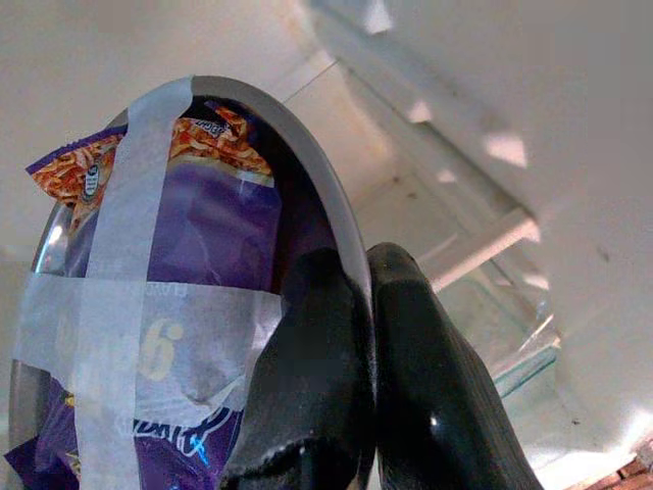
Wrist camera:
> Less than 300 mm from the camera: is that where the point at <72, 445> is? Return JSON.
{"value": true}
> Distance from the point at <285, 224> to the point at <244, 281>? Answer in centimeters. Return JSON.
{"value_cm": 2.1}
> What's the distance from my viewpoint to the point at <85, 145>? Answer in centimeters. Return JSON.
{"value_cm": 13.5}
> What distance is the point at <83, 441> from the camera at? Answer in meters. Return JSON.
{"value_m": 0.103}
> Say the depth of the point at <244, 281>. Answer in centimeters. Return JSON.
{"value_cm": 10.6}
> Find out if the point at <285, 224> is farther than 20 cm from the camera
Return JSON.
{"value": false}
